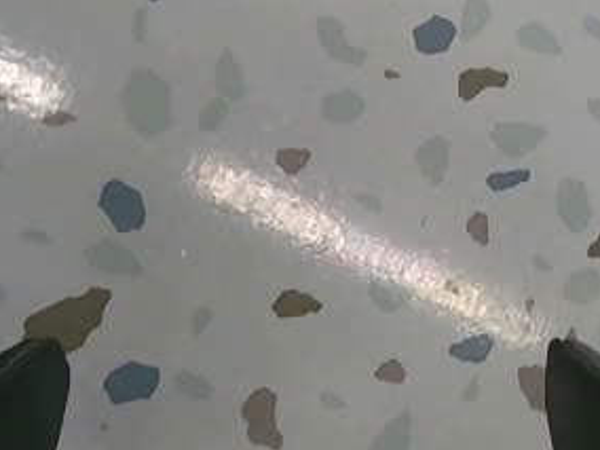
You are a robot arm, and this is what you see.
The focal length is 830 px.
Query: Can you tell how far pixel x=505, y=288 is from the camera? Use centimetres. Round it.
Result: 27
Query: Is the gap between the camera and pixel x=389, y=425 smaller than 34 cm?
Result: Yes.
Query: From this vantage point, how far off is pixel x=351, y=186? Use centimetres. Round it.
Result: 26
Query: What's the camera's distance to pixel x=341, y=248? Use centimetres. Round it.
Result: 26
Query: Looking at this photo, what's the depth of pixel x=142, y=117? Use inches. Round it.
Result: 10
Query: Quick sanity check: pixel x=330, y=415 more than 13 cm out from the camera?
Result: Yes.
